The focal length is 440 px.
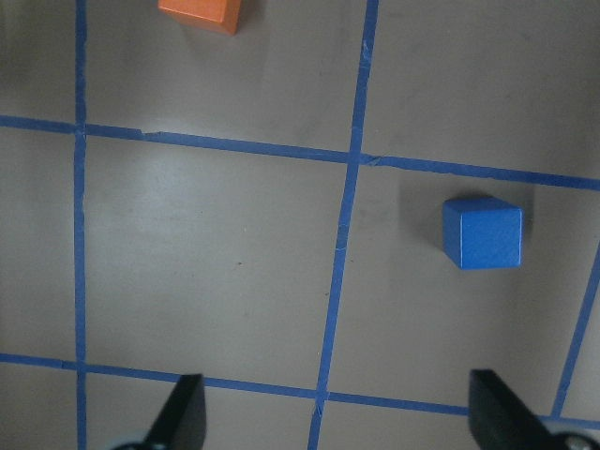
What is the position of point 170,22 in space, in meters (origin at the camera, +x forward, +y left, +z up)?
(0.366, 0.111, 0.170)

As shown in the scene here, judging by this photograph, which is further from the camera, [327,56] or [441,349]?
[441,349]

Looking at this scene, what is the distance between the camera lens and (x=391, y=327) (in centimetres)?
42.2

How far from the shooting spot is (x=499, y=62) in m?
0.365

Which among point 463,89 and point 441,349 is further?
point 441,349

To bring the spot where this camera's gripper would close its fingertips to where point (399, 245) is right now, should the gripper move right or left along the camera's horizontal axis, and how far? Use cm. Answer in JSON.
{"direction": "right", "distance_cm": 7.9}

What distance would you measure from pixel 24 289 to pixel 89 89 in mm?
206

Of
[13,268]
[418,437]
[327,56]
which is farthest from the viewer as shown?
[418,437]

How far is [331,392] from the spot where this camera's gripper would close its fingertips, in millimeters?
302

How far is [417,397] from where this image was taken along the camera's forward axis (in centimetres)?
43.8

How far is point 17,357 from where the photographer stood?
1.454ft

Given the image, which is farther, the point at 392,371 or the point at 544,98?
the point at 392,371

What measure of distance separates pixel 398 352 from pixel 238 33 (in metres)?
0.329

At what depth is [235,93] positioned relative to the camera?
0.378 metres

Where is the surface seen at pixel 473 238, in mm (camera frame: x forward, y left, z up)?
(349, -138, -11)

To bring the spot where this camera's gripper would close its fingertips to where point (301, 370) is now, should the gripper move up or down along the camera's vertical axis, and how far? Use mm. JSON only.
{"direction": "down", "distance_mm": 88}

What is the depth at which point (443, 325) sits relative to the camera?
0.420m

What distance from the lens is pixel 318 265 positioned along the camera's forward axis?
0.410 metres

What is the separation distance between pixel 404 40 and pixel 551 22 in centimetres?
12.1

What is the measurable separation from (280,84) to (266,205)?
0.107m

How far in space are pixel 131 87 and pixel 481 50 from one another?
29.9 cm

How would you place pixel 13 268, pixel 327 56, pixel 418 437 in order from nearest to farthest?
pixel 327 56 < pixel 13 268 < pixel 418 437

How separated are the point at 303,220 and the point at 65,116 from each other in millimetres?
231

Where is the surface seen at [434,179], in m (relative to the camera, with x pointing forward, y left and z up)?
(0.388, -0.118, 0.041)

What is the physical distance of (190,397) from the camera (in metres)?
0.130

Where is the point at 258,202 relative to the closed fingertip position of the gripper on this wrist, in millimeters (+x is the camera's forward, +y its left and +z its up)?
(239, 52, 78)

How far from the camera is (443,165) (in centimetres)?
38.5
